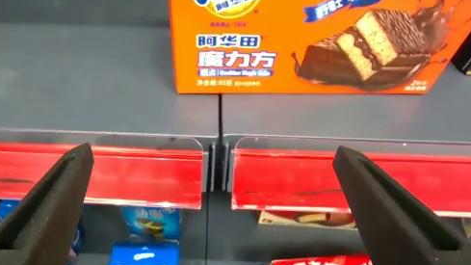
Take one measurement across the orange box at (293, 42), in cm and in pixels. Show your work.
True size: about 17.4 cm
Endpoints: (172, 42), (461, 42)
Size in pixels = 461 - 172 = 289 px
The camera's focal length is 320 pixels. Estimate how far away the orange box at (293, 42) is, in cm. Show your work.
Depth = focal length * true size / size in pixels = 320 * 17.4 / 289 = 19.3 cm
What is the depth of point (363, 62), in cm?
19.9
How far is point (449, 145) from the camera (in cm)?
18.6
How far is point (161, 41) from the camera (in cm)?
26.6
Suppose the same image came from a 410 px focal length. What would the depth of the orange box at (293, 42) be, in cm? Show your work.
Depth = focal length * true size / size in pixels = 410 * 17.4 / 289 = 24.7 cm
